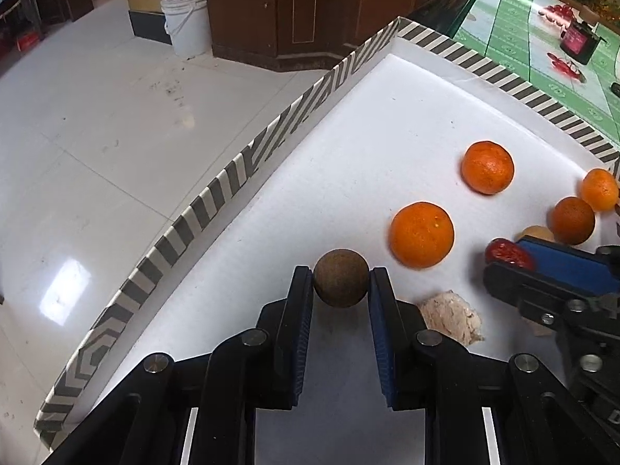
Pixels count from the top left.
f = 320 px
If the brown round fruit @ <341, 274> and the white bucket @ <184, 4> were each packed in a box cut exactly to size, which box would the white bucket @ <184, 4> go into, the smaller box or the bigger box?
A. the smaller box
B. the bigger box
B. the bigger box
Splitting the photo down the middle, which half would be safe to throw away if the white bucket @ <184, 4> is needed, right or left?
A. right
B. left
A. right
